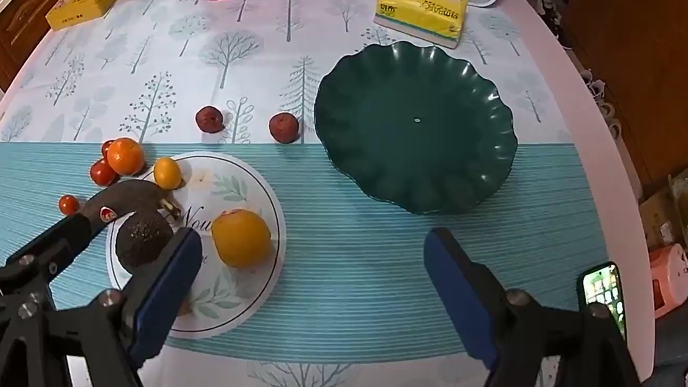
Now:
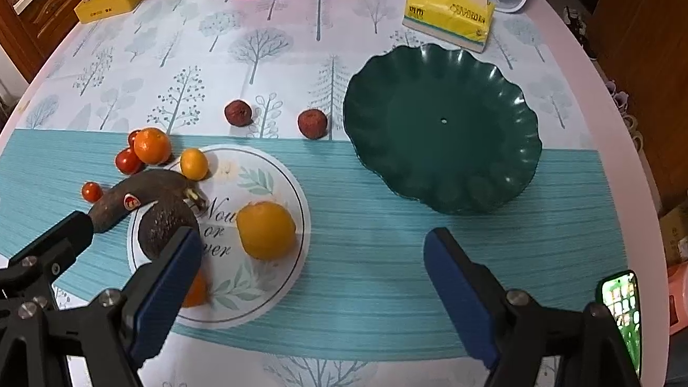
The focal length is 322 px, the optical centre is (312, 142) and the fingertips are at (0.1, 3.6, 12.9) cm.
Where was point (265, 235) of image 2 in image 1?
[241, 243]
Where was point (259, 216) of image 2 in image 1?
[234, 224]
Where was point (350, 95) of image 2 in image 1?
[321, 97]
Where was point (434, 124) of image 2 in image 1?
[408, 124]
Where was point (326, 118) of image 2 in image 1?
[298, 121]
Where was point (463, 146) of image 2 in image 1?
[437, 145]
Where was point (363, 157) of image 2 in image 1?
[335, 160]
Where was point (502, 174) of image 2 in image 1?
[477, 172]
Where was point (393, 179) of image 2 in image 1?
[367, 181]
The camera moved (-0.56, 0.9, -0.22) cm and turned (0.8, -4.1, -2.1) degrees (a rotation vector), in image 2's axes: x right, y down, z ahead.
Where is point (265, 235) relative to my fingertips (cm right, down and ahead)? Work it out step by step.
Same point in image 1: (241, 243)
Lens distortion: too large to triangulate
Depth ≈ 25.6 cm
Right of the camera ≈ -3.9 cm
Down from the camera ≈ 7.7 cm
From the fingertips = (right, down, depth) - fingertips = (-3.9, 7.7, 25.6) - (0.1, 3.6, 12.9) = (-4.0, 4.1, 12.7) cm
Between the fingers? no
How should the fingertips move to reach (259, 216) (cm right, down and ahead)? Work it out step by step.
Same point in image 1: (234, 224)
Lens distortion: too large to triangulate
Depth ≈ 26.2 cm
Right of the camera ≈ -4.5 cm
Down from the camera ≈ 6.2 cm
From the fingertips = (right, down, depth) - fingertips = (-4.5, 6.2, 26.2) - (0.1, 3.6, 12.9) = (-4.6, 2.6, 13.3) cm
Between the fingers? no
